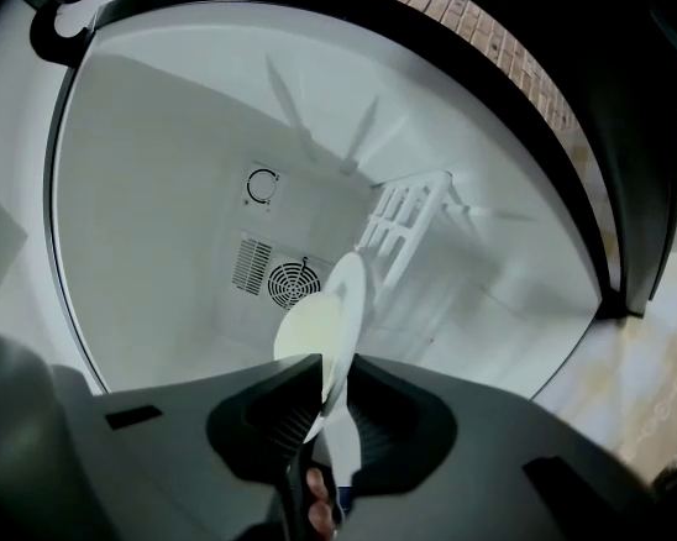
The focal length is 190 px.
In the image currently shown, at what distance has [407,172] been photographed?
0.109 meters

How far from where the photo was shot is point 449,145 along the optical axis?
0.060 meters

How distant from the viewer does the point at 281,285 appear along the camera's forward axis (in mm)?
269

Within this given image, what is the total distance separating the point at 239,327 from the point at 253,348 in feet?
0.167

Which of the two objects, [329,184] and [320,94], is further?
[329,184]

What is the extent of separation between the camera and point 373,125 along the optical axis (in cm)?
7.1

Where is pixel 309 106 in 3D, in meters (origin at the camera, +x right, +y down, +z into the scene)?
(-0.014, -0.079, 0.072)

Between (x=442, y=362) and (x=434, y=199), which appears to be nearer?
(x=434, y=199)

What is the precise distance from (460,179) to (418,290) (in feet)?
0.785

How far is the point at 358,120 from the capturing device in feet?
0.233

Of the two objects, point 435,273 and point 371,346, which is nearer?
point 435,273

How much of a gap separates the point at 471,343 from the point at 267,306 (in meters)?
0.313

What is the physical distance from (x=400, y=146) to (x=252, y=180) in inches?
8.21

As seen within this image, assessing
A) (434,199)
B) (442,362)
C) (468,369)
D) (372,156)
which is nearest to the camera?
(434,199)

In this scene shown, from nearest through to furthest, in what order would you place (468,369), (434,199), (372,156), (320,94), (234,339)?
(320,94) < (434,199) < (372,156) < (468,369) < (234,339)

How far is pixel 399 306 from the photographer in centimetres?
30.5

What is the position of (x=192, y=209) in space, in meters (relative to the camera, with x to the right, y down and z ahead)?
(-0.176, -0.073, 0.183)

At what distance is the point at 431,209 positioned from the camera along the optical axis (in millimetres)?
88

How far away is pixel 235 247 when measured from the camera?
252 millimetres

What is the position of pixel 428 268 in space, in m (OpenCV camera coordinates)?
(0.142, -0.002, 0.282)

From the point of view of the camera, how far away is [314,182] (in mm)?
225

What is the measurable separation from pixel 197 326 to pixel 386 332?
1.098 ft

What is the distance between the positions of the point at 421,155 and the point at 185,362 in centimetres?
38.3
